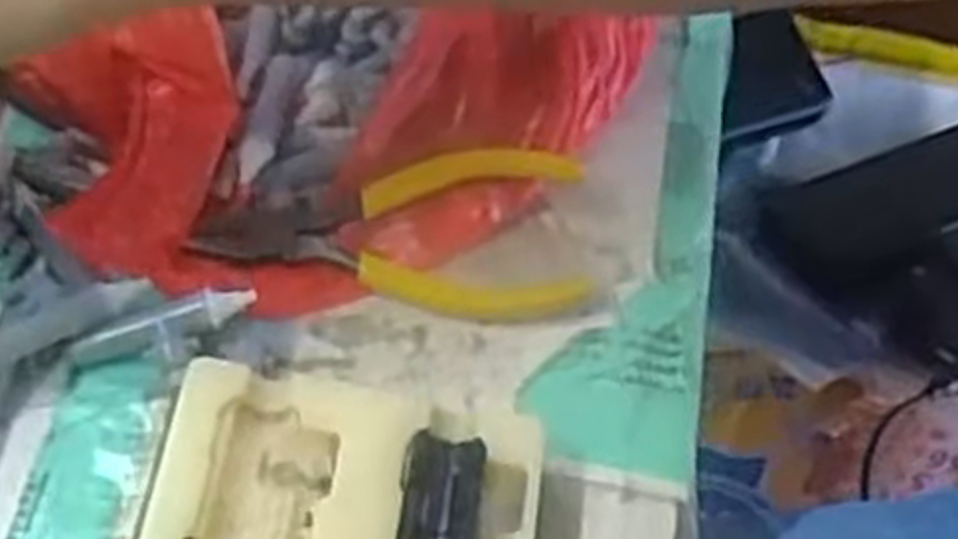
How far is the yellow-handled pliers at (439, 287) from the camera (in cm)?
37.7
